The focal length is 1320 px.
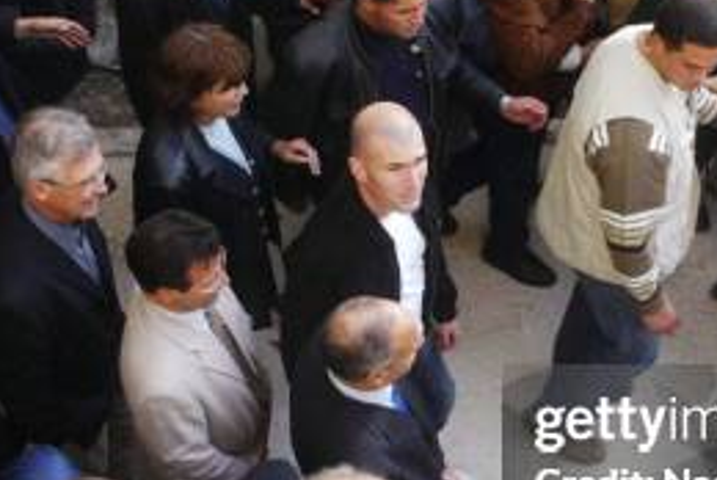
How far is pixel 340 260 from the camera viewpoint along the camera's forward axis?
3.49m

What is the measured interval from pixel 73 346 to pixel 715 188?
8.99ft

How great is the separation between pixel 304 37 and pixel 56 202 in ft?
3.23

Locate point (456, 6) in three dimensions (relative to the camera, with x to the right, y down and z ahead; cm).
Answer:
(31, -74, 419)

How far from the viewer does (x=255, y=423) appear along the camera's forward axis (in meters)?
3.53

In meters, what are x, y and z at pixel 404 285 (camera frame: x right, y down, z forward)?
(0.12, 0.12, 3.57)

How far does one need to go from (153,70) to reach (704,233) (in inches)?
93.8

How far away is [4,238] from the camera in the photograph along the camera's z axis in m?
3.45

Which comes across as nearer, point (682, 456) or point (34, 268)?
point (34, 268)

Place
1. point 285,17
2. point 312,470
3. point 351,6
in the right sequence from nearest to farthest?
point 312,470 < point 351,6 < point 285,17

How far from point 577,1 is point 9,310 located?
2122 mm

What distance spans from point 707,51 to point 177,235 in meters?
1.42

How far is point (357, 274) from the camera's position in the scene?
3482 mm

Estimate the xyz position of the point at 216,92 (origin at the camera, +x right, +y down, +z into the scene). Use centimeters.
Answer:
(-39, -41, 364)

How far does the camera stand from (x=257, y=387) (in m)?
3.53

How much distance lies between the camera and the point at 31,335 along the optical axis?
3.46m

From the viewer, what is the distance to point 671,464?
4360mm

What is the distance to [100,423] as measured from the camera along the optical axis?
3.87 metres

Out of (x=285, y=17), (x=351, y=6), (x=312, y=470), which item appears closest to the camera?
(x=312, y=470)

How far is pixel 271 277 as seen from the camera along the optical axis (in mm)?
4298

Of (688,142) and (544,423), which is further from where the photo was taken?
(544,423)

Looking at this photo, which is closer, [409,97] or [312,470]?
[312,470]

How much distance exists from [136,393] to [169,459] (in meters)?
0.21
